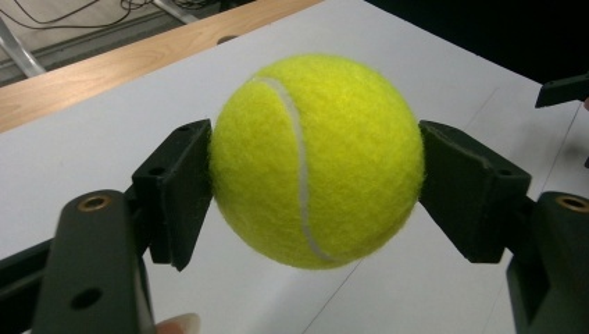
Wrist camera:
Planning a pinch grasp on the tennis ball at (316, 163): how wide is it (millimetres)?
The span of the tennis ball at (316, 163) from edge to edge is 65 mm.
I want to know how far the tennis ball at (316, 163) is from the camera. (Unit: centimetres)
The tennis ball at (316, 163) appears at a camera distance of 7.7 cm.
